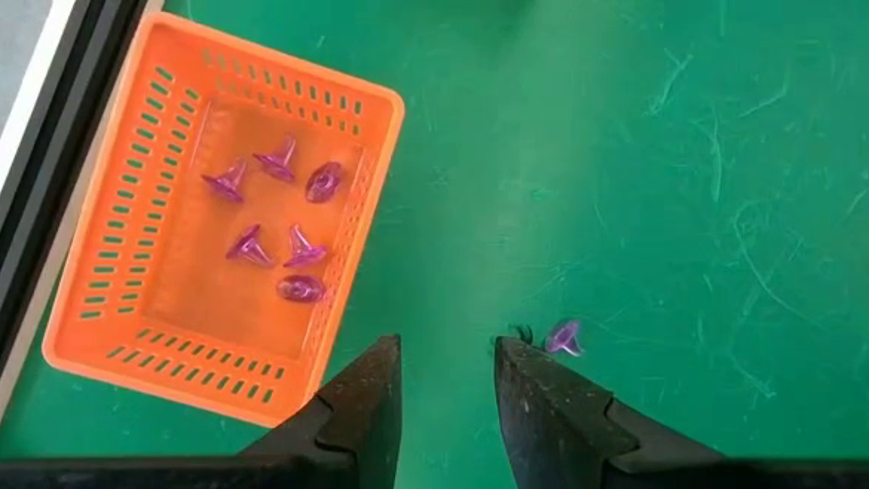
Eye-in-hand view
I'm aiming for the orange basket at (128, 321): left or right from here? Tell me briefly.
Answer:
Left for the orange basket.
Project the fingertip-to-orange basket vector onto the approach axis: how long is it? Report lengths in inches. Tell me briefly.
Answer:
Roughly 4.6 inches.
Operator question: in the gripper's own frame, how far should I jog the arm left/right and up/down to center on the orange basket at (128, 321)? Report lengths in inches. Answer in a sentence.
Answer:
Go 5.8 inches to the left and 1.9 inches down.
